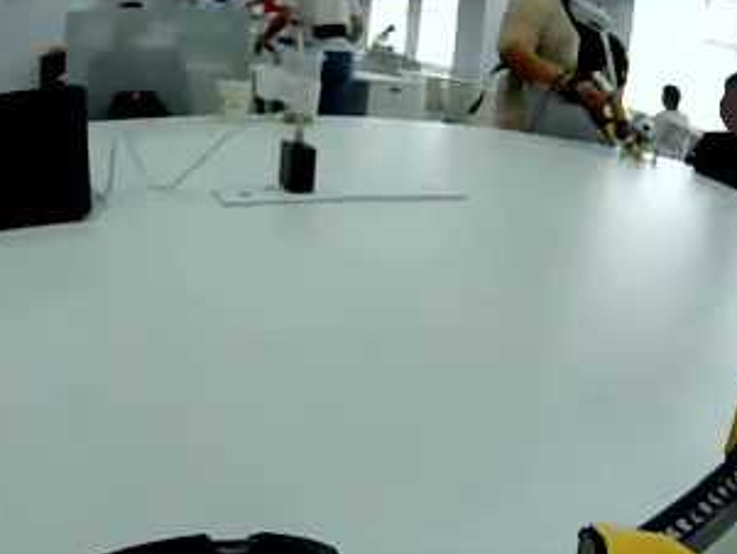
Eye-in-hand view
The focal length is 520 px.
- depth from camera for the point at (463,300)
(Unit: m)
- 0.386 m
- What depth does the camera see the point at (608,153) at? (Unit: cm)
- 143.7 cm
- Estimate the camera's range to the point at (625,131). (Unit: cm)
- 144.6 cm
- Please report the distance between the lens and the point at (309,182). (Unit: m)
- 0.564 m
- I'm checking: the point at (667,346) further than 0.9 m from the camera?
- No
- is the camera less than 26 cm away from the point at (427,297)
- No
